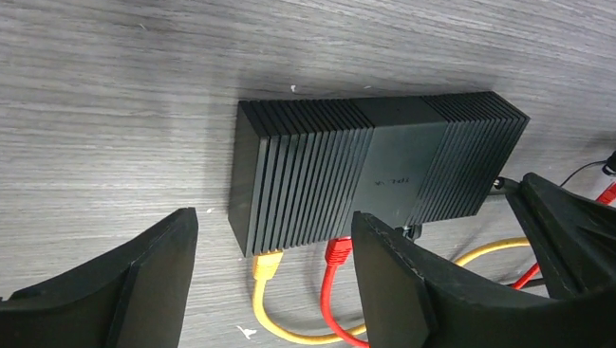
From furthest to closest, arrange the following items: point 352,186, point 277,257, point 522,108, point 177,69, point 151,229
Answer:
point 522,108 > point 277,257 > point 352,186 > point 177,69 > point 151,229

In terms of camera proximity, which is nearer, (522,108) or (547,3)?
(547,3)

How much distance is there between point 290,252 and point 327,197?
0.075 meters

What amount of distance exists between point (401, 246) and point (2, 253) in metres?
0.168

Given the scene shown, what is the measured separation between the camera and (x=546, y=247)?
24.6cm

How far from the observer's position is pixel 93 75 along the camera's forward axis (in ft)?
0.448

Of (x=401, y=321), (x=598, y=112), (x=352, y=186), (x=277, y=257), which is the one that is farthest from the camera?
(x=598, y=112)

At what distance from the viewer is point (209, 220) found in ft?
0.666

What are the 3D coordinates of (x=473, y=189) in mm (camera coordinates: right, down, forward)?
(87, 8, 223)

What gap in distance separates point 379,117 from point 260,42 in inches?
2.33

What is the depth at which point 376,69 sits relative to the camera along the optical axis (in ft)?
0.603

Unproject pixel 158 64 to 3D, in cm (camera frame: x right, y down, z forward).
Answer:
(-5.4, -4.0, 14.3)

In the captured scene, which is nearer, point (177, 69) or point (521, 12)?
point (177, 69)

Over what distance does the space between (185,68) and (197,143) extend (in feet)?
0.115

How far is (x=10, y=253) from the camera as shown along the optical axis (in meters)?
0.169

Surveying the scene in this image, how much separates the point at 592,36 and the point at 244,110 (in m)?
0.195

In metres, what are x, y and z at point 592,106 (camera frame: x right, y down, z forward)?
(0.180, -0.043, 0.270)

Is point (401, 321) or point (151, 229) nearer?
point (401, 321)

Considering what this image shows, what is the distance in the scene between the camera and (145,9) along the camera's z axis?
0.130 m

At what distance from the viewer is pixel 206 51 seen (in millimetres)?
147

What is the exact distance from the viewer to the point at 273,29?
15.2 centimetres

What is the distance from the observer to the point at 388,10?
16.7 centimetres

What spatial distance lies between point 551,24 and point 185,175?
0.633 feet
